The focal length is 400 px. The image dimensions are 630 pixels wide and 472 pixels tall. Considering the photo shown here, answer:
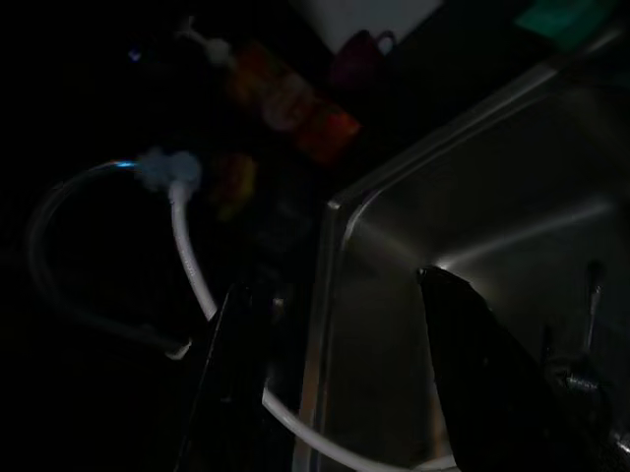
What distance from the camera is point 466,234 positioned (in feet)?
1.846

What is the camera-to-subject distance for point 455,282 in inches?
3.64

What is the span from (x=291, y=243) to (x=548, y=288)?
340mm

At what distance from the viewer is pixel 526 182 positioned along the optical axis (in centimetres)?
47.7

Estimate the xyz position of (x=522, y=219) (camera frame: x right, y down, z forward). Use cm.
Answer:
(27.0, -2.0, 51.8)

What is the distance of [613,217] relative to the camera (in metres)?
0.452

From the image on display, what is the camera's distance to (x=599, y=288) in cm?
44.3

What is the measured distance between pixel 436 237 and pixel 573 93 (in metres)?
0.249

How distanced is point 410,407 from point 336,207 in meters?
0.283

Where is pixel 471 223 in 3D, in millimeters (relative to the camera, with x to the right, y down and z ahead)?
(214, -16, 549)

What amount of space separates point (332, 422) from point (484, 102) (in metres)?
0.379

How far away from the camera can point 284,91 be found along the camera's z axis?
0.533 metres

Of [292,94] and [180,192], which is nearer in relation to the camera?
[180,192]

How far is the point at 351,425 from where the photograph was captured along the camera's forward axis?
0.437 meters

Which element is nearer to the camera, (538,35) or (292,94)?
(538,35)

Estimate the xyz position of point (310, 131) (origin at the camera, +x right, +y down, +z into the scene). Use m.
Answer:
(-0.008, -0.147, 0.561)

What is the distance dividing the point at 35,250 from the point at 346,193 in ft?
1.210

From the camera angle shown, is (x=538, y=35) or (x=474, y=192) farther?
(x=474, y=192)

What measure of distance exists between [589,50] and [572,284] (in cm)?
26.0

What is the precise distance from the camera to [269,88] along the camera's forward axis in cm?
52.6

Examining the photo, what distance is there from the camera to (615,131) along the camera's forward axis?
0.386 m
